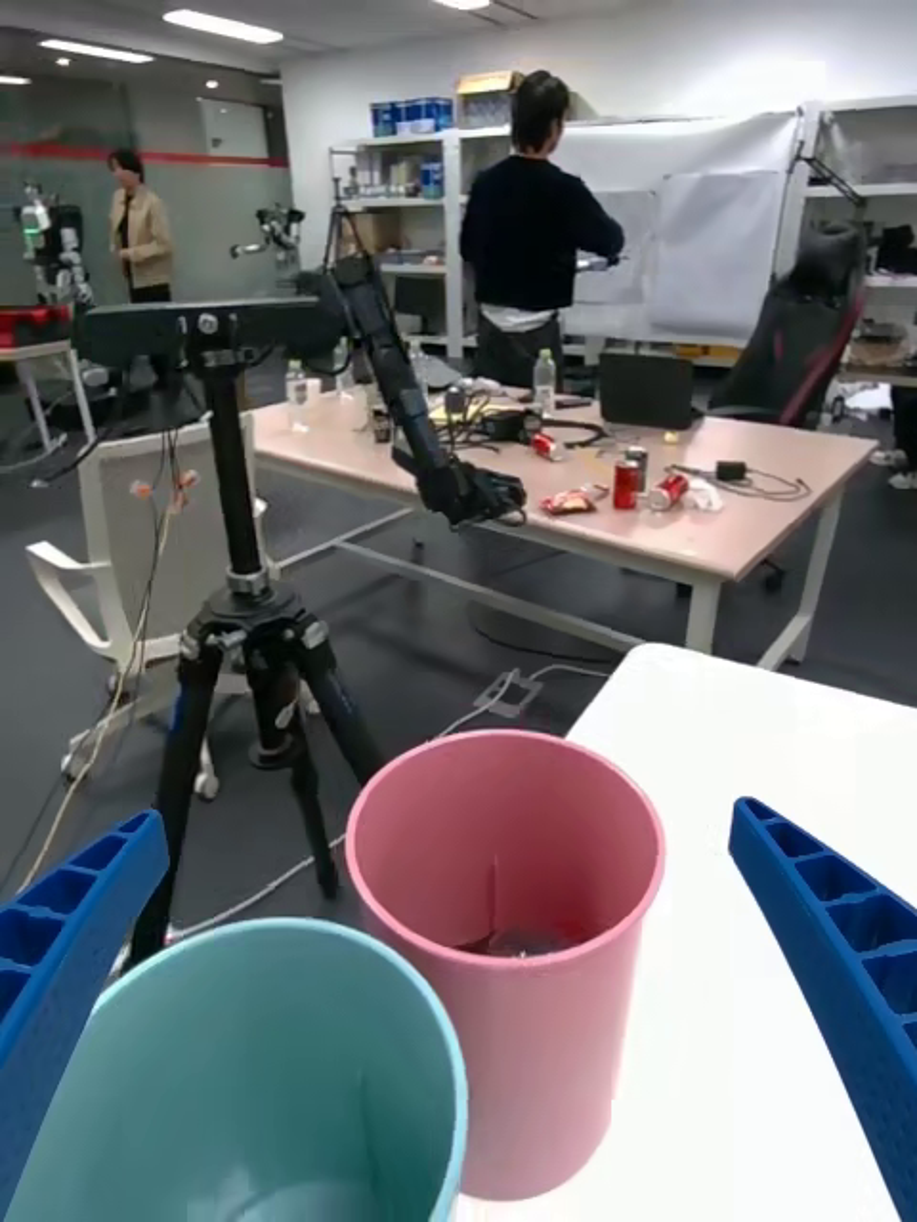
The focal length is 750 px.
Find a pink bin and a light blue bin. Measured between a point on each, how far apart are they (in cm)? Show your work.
Pink bin: pixel (434, 854), depth ≈ 47.4 cm
Light blue bin: pixel (256, 1072), depth ≈ 35.9 cm
Gap in the image plane ≈ 10.8 cm
Depth gap = 47.4 − 35.9 = 11.5 cm
Distance = √(gap in the image plane² + depth gap²) = √(10.8² + 11.5²) = 15.8 cm
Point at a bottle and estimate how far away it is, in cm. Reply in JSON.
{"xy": [545, 375], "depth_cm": 236.6}
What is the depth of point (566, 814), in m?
0.461
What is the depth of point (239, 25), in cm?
591.9
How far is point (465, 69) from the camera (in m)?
6.112
